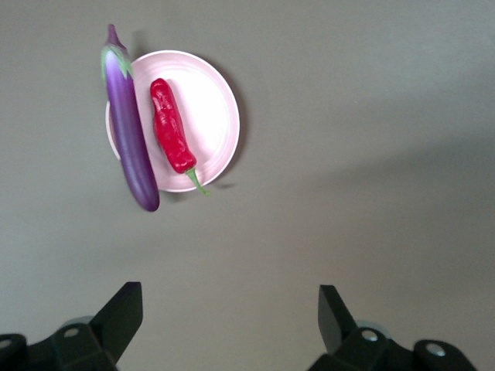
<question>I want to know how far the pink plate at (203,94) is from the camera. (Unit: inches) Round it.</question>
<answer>17</answer>
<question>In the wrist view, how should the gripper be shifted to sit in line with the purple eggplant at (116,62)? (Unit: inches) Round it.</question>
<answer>left by 6, up by 8</answer>
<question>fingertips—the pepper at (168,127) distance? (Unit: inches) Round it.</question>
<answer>12</answer>
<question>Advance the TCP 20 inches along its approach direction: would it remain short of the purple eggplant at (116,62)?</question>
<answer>nope</answer>
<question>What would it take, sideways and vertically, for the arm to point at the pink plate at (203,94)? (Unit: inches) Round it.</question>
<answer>left by 2, up by 7</answer>
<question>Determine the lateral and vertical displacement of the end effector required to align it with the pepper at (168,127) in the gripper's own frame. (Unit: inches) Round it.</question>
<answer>left by 4, up by 5</answer>
